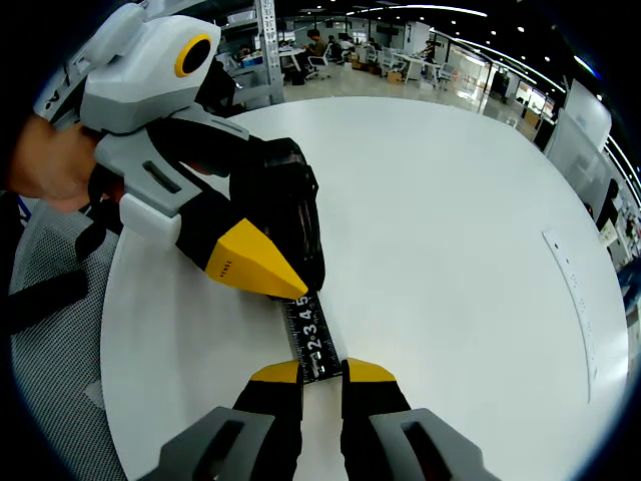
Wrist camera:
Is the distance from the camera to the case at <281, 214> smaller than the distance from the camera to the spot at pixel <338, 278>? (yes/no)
Yes.
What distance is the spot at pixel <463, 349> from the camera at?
Roughly 12.4 cm.
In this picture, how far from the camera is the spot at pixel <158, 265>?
Approximately 16.6 cm.
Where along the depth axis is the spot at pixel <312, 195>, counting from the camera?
It's 11.3 cm away.
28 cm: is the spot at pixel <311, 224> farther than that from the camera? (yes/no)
No.
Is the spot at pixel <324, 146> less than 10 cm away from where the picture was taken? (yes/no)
No.
